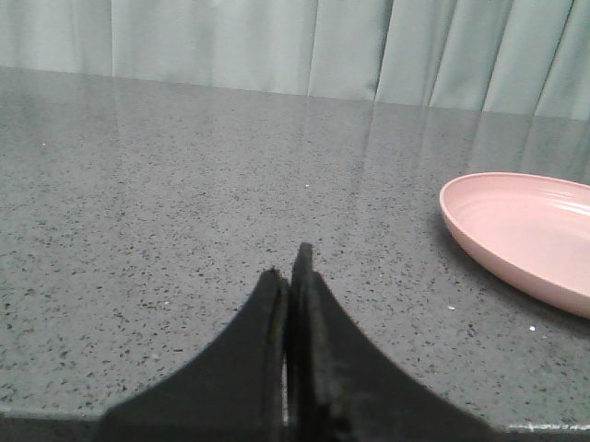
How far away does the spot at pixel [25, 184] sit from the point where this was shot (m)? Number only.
0.352

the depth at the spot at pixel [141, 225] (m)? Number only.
0.311

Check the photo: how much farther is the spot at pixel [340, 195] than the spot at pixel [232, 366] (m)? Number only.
0.319

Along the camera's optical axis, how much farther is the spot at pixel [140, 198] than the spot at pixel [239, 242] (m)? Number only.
0.047

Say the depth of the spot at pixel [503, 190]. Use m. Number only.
0.397

